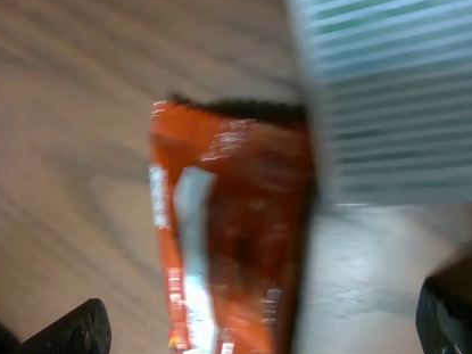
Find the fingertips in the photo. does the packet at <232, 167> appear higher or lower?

Higher.

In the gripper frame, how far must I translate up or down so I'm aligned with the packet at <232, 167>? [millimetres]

Up: 36 mm.

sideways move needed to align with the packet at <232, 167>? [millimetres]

Left: 6 mm.

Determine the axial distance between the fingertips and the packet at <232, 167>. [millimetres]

18 mm.

